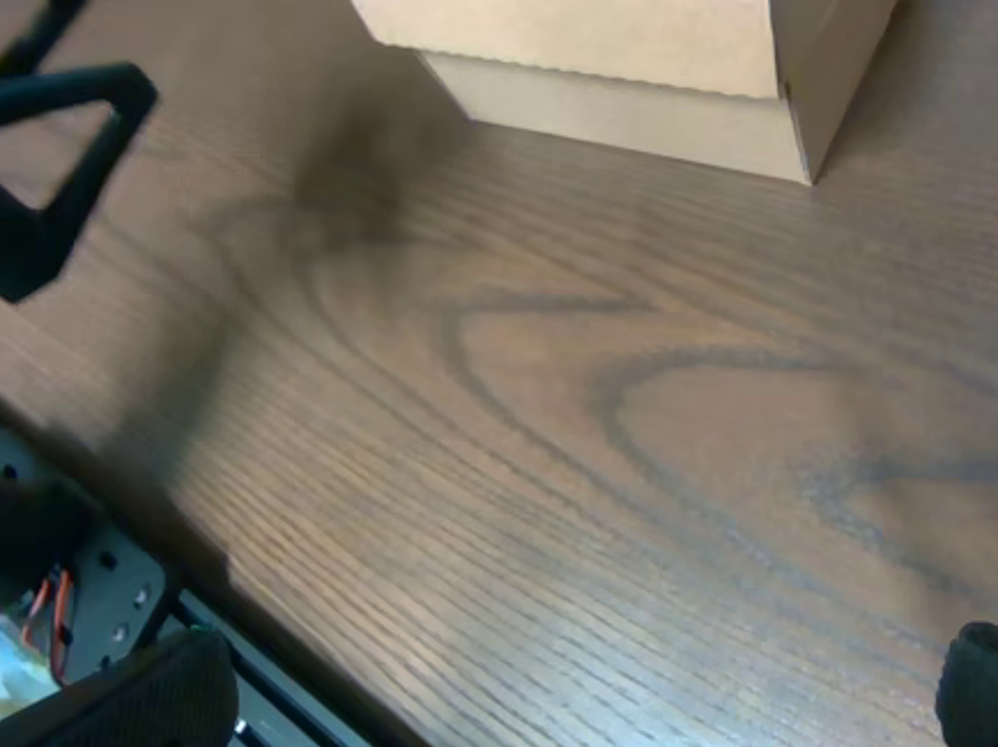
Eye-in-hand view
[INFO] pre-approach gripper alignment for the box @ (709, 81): Right: 4.3 cm, up: 6.8 cm
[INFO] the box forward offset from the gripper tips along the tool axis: 20.9 cm
